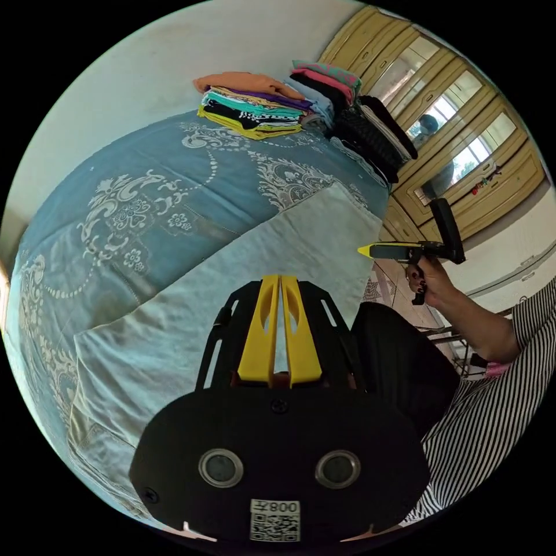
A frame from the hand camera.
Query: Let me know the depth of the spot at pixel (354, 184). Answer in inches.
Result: around 24.2 inches
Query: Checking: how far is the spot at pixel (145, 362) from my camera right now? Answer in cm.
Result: around 19.6 centimetres
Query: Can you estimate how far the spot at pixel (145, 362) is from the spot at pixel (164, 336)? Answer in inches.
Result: around 2.5 inches
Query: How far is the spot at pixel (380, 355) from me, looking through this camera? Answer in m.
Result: around 0.310 metres
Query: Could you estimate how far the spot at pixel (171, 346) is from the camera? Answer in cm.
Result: around 22.3 centimetres
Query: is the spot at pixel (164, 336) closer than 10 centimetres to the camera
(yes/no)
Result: no
